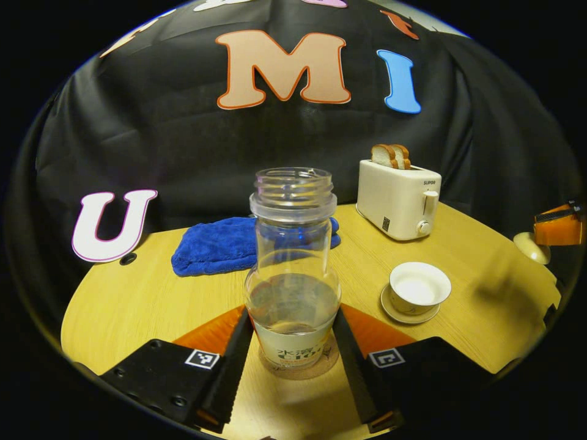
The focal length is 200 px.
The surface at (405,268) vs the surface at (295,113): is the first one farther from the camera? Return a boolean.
false
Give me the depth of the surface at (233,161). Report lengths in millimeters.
470
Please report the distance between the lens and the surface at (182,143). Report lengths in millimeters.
410
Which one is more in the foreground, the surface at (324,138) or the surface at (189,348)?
surface at (189,348)
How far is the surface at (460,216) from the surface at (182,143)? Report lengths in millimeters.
889
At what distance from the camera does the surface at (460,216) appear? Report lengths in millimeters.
492
